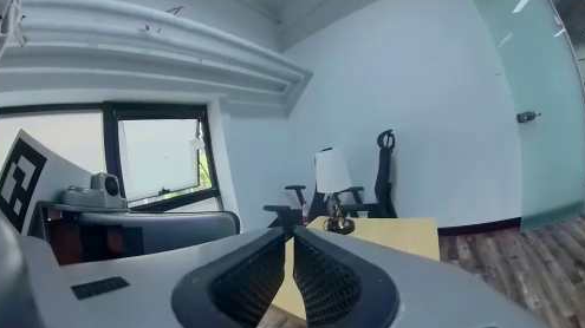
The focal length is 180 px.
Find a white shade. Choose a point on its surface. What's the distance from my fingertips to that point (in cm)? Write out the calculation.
Where the fingertips would meet: pixel (277, 224), depth: about 10.7 cm
White shade: pixel (332, 178), depth: about 73.8 cm
Ahead = object depth - fingertip depth = 73.8 - 10.7 = 63.1 cm
Right of the fingertips: about 19.6 cm
Down from the fingertips: about 10.8 cm
Distance = sqrt(ahead^2 + right^2 + down^2) = sqrt(63.1^2 + 19.6^2 + 10.8^2) = 67.0 cm
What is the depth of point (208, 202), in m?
1.66
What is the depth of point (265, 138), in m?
2.03
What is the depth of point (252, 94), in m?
2.01
